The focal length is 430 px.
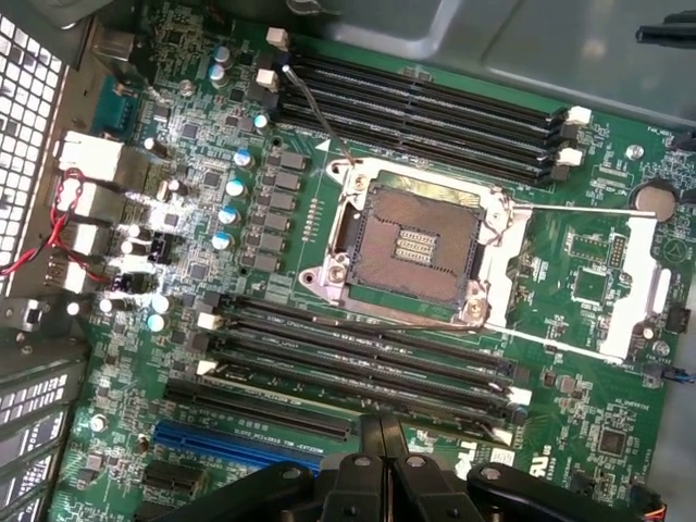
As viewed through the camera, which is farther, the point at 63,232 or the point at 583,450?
the point at 583,450

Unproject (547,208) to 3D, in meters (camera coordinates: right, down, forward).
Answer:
(0.090, -0.026, 0.191)

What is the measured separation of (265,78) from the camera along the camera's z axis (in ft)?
0.642

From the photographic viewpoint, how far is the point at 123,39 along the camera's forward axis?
0.189 m

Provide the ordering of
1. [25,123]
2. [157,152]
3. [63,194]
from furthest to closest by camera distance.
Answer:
[157,152]
[63,194]
[25,123]

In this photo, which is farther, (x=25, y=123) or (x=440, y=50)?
(x=440, y=50)

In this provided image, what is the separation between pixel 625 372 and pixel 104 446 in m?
0.264

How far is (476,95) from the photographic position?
0.703ft

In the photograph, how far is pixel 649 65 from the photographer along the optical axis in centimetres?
18.0

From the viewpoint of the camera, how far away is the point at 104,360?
0.688ft

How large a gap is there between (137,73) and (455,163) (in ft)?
0.521

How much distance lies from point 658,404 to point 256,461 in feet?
0.667

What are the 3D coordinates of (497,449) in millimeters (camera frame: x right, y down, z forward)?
(75, 92, 212)

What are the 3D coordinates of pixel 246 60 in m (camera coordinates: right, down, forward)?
(-0.051, -0.104, 0.215)

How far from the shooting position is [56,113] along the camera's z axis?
0.176m

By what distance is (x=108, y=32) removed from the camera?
189 mm

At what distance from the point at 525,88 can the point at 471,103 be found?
0.030 meters

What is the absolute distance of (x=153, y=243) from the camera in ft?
0.661

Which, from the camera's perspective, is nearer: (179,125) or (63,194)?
(63,194)

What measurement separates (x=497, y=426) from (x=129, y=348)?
0.601 feet

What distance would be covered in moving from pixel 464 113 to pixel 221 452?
8.00 inches

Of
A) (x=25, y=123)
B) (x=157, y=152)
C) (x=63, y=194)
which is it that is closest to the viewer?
(x=25, y=123)

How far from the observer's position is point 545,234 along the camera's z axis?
218 mm
